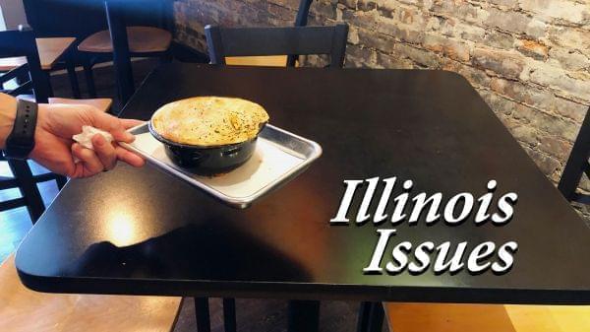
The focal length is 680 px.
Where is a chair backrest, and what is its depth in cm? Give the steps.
Pixel: (277, 41)
Edge pixels: (206, 41), (345, 41)
Apparent size = 345 - 206 = 139 px
True size ≈ 38.1 cm
Distance from the camera = focal length * true size / apparent size = 680 * 38.1 / 139 = 186.4 cm
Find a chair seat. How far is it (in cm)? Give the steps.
Pixel: (134, 38)
Edge pixels: (78, 45), (171, 38)
Apparent size = sqrt((171 - 78)^2 + (45 - 38)^2) = 93 px
True size ≈ 43.0 cm
Distance from the camera = focal length * true size / apparent size = 680 * 43.0 / 93 = 314.4 cm
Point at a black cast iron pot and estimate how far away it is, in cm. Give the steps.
Pixel: (207, 155)
Edge pixels: (165, 151), (250, 157)
Apparent size = sqrt((250 - 165)^2 + (157 - 151)^2) = 85 px
True size ≈ 12.9 cm
Distance from the camera = focal length * true size / apparent size = 680 * 12.9 / 85 = 103.2 cm
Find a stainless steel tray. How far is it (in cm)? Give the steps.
Pixel: (247, 176)
Edge pixels: (121, 143), (316, 159)
Apparent size = sqrt((316 - 121)^2 + (159 - 143)^2) = 196 px
True size ≈ 31.0 cm
Distance from the camera = focal length * true size / apparent size = 680 * 31.0 / 196 = 107.6 cm
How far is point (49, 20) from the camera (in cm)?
377.0
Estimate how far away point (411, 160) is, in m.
1.235
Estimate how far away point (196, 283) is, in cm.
95.6
